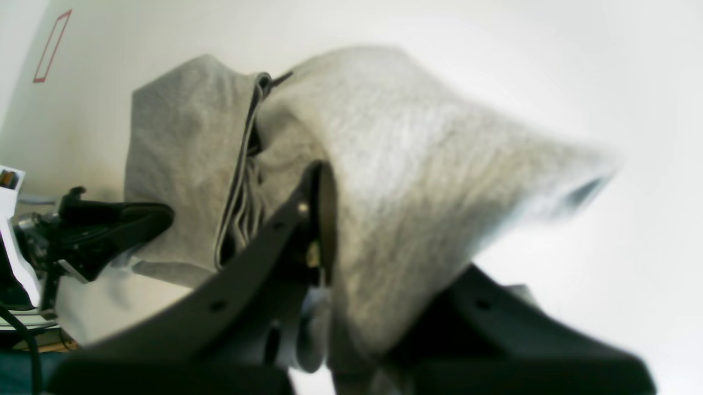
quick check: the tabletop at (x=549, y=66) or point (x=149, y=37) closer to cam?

The tabletop at (x=549, y=66), it seems.

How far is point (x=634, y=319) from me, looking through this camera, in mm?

It's about 165 millimeters away.

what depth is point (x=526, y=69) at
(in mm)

211 millimeters or so.

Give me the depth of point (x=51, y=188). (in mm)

Maybe 449 millimeters.

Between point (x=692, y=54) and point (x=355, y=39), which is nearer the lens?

The nearer one is point (x=692, y=54).

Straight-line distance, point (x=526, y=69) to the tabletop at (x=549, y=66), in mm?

Just about 14 millimeters.

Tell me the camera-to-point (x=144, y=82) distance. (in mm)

Estimated at 401 millimeters.

